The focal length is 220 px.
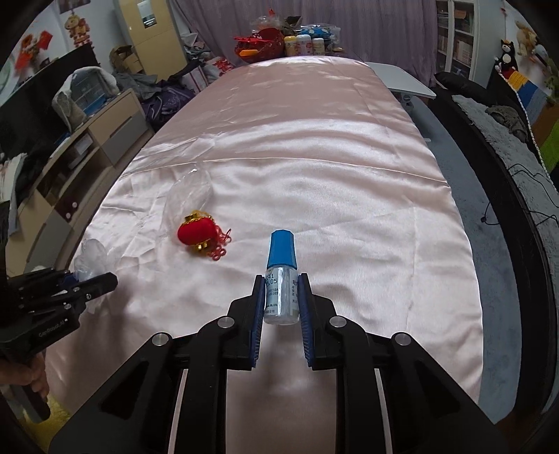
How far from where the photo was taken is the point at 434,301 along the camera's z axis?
0.131 m

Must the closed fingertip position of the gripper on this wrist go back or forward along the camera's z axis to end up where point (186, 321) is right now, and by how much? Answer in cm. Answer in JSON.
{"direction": "forward", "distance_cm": 2.8}

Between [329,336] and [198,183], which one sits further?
[198,183]

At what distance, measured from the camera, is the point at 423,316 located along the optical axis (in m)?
0.127

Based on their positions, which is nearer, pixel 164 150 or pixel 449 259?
pixel 449 259

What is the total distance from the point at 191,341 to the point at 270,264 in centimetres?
6.5

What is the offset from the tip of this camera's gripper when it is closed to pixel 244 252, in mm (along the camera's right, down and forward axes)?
(-31, -17, 58)

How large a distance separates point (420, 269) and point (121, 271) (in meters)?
0.303

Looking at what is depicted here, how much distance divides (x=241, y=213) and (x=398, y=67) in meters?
1.449

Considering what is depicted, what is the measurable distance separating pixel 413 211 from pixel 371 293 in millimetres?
94

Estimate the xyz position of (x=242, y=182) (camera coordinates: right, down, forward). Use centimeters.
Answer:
(-4.0, -5.3, 23.6)

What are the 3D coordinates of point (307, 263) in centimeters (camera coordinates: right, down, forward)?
(2.3, 2.7, 17.1)

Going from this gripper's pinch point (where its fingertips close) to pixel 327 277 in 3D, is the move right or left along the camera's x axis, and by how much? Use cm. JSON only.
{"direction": "right", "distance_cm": 3.7}

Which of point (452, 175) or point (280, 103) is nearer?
point (280, 103)

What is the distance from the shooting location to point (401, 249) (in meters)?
0.161

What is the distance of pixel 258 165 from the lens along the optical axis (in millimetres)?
247

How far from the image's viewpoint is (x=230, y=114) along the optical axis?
0.361m

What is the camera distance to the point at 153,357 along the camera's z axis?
0.056 meters

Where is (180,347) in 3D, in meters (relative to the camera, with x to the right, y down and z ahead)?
(-0.039, 0.046, 0.069)

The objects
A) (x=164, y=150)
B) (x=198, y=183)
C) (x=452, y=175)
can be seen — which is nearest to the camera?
(x=198, y=183)

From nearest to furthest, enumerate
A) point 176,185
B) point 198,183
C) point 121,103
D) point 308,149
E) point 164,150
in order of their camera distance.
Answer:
point 176,185
point 198,183
point 308,149
point 164,150
point 121,103

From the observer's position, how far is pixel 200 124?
0.364 meters

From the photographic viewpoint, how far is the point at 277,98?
0.373m

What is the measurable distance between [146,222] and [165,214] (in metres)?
0.065

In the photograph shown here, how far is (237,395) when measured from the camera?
119 mm

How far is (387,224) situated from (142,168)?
1.229ft

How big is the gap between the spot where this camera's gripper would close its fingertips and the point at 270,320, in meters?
0.027
